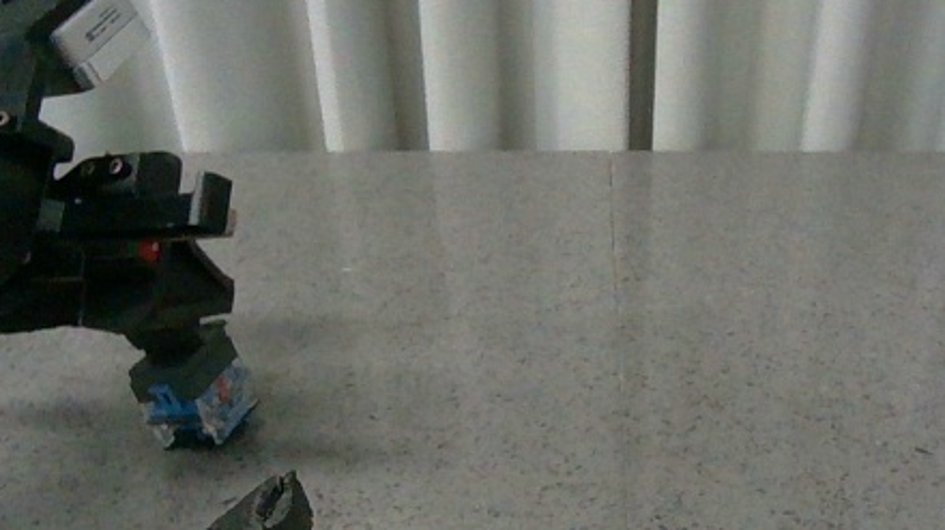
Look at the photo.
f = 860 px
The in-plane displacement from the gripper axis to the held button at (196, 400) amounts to 0.146 m left and 0.124 m down.
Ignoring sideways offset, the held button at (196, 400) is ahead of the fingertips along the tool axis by 0.185 m.
